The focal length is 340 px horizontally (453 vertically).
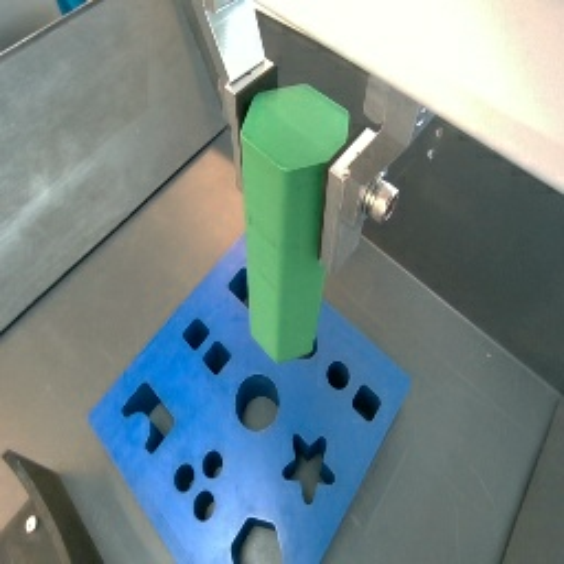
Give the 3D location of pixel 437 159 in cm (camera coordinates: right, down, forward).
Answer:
(16.1, -9.2, 34.1)

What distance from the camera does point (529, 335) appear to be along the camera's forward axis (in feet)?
1.21

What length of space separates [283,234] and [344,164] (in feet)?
0.10

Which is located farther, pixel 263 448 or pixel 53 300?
pixel 53 300

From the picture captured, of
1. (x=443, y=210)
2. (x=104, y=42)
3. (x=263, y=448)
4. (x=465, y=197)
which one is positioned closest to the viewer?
(x=263, y=448)

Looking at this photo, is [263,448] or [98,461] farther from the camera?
[98,461]

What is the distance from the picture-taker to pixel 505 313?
37.5 cm

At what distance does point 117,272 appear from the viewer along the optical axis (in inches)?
18.62

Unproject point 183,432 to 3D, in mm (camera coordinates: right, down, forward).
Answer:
(-88, 108, 327)

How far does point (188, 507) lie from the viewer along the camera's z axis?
0.30 metres

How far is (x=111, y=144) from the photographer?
0.49 meters

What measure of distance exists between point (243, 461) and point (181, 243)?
26.1 centimetres

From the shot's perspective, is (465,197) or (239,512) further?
(465,197)

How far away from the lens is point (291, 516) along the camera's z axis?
0.29 m

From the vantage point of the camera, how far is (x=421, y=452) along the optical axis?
0.36 metres

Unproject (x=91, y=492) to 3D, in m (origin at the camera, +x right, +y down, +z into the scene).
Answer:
(-0.192, 0.165, 0.355)

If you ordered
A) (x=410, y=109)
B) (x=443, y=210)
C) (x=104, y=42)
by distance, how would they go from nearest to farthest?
1. (x=410, y=109)
2. (x=443, y=210)
3. (x=104, y=42)

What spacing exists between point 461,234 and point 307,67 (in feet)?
0.77

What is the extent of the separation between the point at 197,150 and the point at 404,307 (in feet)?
1.23

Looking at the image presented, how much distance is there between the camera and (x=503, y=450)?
1.167 feet

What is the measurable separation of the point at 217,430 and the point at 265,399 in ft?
0.24

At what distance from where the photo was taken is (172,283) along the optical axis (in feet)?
1.51
